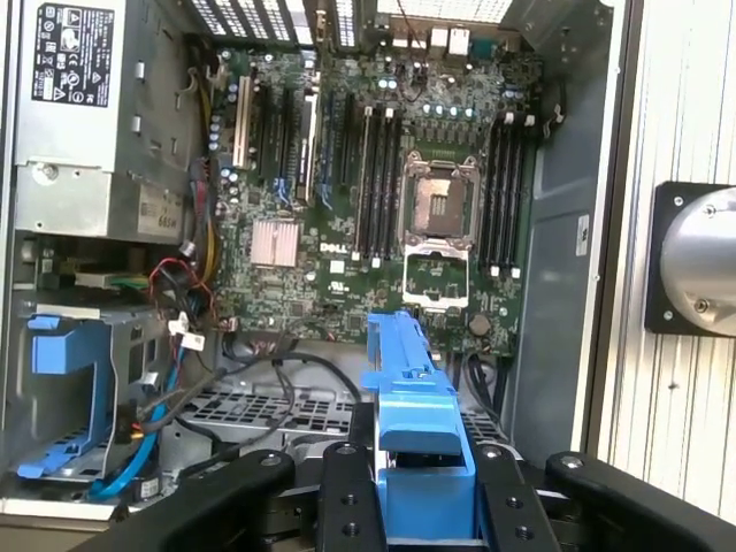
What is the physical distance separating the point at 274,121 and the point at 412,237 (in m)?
0.178

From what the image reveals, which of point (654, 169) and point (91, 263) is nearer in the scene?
point (91, 263)

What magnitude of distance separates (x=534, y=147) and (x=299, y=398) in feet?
1.133

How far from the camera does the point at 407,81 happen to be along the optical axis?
0.448m

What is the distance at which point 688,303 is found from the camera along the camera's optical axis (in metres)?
0.462

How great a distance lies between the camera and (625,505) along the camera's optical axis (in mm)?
93

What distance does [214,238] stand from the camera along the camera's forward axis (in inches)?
15.29

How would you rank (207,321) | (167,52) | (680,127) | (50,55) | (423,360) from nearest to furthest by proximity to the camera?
(423,360)
(50,55)
(167,52)
(207,321)
(680,127)

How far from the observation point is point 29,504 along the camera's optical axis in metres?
0.307

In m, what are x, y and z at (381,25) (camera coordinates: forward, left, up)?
(0.418, -0.013, 0.238)

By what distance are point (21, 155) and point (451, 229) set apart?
351mm

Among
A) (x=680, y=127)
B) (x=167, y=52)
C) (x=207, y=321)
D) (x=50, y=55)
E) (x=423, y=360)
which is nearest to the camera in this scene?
(x=423, y=360)

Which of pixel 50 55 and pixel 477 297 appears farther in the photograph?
pixel 477 297

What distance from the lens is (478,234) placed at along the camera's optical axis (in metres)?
0.454

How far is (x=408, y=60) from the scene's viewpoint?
0.445 metres

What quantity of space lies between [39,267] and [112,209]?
0.256 ft

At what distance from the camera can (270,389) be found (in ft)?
1.555

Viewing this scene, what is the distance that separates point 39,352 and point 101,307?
0.161ft

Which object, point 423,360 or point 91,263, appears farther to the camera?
point 91,263

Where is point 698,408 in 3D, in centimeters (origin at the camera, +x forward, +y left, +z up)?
(49.5, -36.4, -13.9)

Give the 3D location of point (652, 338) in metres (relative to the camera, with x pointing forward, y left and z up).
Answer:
(0.493, -0.311, -0.061)

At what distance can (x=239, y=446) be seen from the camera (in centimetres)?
37.3

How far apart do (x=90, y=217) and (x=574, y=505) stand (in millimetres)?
325
